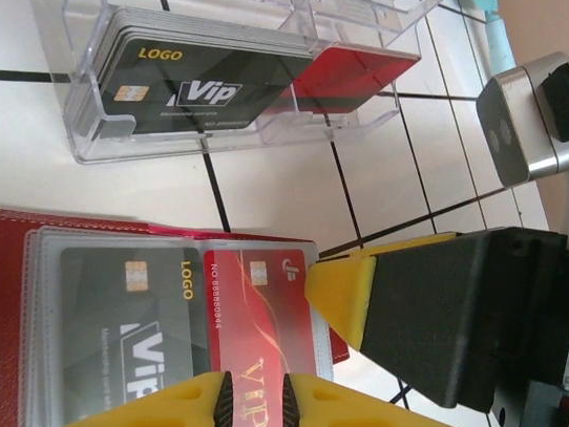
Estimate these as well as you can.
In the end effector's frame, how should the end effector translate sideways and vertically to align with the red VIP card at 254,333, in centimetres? left by 0.1, down by 4.4
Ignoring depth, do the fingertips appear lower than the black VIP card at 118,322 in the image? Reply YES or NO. YES
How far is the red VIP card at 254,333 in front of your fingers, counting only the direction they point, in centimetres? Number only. 7.6
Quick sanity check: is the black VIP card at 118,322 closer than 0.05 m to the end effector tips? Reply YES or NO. NO
